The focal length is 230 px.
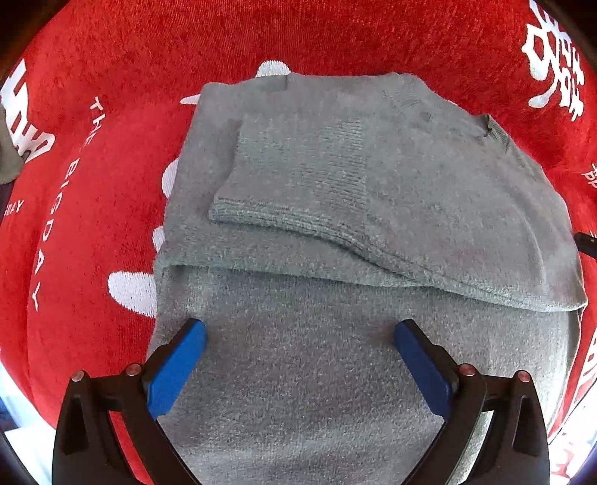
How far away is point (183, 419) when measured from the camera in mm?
88

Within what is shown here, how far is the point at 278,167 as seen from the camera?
0.390 ft

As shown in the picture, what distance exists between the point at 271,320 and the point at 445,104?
0.257 m

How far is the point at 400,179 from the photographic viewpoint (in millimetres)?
123

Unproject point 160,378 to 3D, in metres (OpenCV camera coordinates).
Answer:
(-0.050, 0.045, 0.061)

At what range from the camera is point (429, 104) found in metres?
0.161

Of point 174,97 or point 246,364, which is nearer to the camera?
point 246,364

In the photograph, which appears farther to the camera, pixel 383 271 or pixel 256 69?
pixel 256 69

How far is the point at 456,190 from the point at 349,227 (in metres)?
0.092

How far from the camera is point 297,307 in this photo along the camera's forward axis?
110 millimetres

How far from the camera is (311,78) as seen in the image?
159 millimetres

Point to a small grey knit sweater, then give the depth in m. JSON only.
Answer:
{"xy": [336, 209], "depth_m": 0.110}

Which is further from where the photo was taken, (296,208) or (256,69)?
(256,69)

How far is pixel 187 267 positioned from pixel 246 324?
0.043 meters

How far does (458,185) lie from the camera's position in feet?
0.425

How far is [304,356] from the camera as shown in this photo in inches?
4.04

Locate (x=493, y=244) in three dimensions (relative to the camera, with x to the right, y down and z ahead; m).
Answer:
(0.131, -0.005, 0.114)

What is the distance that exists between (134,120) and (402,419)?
0.347 m

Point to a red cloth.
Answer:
[112,75]
